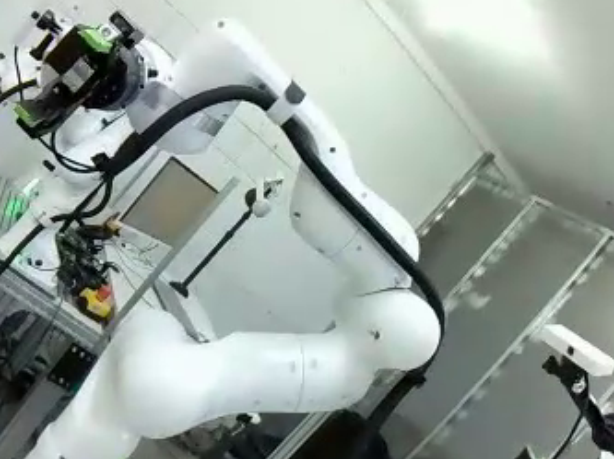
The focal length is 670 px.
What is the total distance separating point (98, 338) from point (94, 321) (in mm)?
53

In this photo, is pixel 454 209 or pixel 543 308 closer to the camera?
pixel 543 308

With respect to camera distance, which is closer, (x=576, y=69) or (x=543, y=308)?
(x=576, y=69)

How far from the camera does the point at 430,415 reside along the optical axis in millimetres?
3368

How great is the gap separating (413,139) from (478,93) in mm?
533

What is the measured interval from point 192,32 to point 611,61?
2.062 m

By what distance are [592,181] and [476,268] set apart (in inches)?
34.10

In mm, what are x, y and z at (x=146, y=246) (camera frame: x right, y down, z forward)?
(-690, 65, 2839)

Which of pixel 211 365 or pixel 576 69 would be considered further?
pixel 576 69

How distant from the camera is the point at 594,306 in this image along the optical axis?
304.8cm

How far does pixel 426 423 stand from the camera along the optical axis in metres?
3.344

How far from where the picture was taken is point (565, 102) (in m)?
2.943

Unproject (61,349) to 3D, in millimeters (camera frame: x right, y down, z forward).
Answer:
(-732, 347, 1886)

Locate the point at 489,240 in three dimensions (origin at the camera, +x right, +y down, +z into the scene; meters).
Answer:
(1.082, 0.052, 3.882)

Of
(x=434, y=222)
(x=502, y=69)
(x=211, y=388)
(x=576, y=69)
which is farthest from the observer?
(x=434, y=222)

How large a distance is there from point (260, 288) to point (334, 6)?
66.60 inches

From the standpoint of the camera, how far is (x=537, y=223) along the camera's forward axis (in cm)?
369.9

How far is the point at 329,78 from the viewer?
12.211 feet

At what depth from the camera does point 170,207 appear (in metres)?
2.810

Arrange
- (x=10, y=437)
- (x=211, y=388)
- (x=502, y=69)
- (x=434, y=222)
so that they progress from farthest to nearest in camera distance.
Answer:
1. (x=434, y=222)
2. (x=502, y=69)
3. (x=10, y=437)
4. (x=211, y=388)

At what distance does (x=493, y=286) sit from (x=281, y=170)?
1.352m

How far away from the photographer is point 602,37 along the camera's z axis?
2355mm

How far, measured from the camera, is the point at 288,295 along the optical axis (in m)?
4.049
